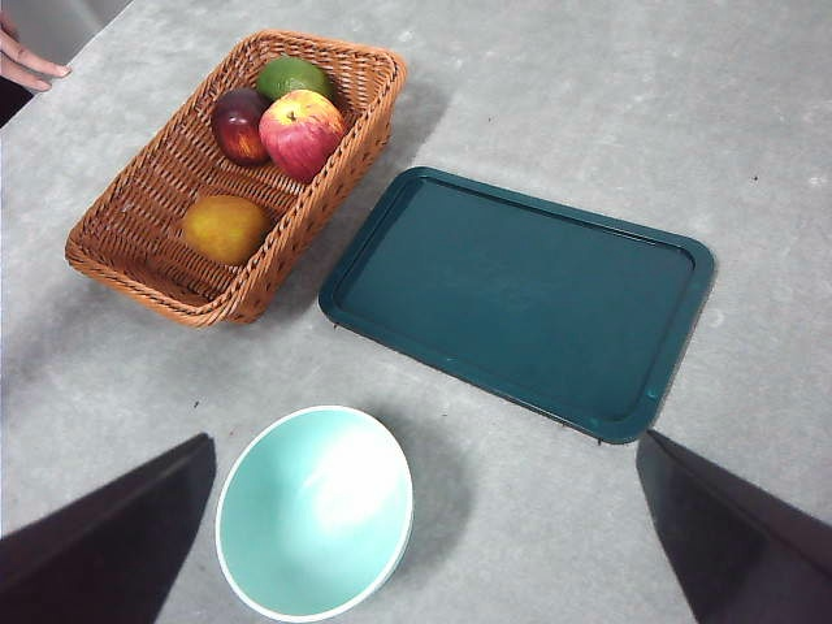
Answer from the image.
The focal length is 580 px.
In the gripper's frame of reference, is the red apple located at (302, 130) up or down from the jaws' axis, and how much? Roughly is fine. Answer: For the arm to point straight at the red apple located at (302, 130), its up/down shift in the end effector's frame is 4 centimetres up.
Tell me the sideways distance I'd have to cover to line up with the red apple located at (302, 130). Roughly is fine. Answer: I'd say 10 centimetres to the left.
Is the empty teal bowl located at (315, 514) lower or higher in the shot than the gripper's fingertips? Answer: The empty teal bowl located at (315, 514) is lower in the shot.
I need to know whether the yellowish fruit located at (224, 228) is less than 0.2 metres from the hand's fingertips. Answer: no
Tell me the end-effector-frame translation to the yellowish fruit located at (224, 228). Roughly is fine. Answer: In the gripper's frame, the offset from the fingertips to the yellowish fruit located at (224, 228) is 17 centimetres to the left, 4 centimetres down and 37 centimetres forward.
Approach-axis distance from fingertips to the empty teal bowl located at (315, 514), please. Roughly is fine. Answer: About 22 centimetres.
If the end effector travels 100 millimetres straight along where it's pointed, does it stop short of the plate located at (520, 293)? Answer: yes
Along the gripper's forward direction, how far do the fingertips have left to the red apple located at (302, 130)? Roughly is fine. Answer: Estimated 39 centimetres.
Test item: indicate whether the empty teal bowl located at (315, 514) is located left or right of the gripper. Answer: Left for the empty teal bowl located at (315, 514).
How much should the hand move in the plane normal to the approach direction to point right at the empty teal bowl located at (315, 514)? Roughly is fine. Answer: It's 8 centimetres to the left and 20 centimetres down.
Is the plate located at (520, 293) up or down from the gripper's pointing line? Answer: In the gripper's own frame, pointing straight at the plate located at (520, 293) requires the gripper to move down.
